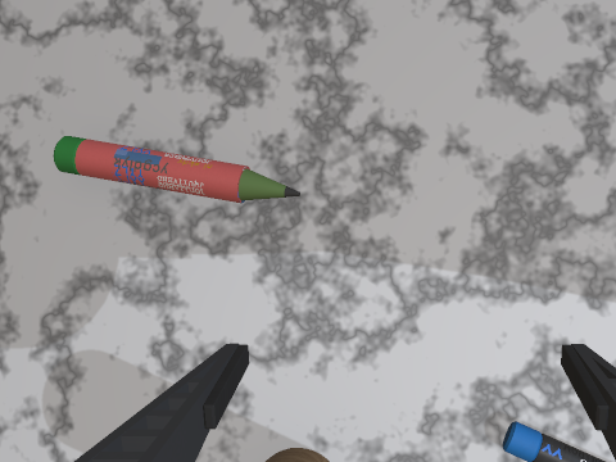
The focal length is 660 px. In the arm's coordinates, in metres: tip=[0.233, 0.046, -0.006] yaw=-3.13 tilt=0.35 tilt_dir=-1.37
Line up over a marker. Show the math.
Marker: pixel (166, 171)
Going straight down, the gripper lands at: (419, 335)
Error right in the picture: about -0.090 m
Error up in the picture: about 0.058 m
Picture right, in the arm's axes = (cos(yaw), sin(yaw)) = (cos(-3.13), sin(-3.13)) = (-1.000, -0.012)
Picture up, in the arm's axes = (-sin(yaw), cos(yaw)) = (0.012, -1.000)
Move = error right * picture right + error up * picture up = -0.090 * (-1.000, -0.012) + 0.058 * (0.012, -1.000) = (0.091, -0.057) m
Goal = tip + move = (0.233, 0.046) + (0.091, -0.057) = (0.324, -0.011) m
Length of the move = sqrt(0.091^2 + (-0.057)^2) = 0.107 m
Lined up before moving (within 0.02 m)? 0.107 >= 0.02, so no
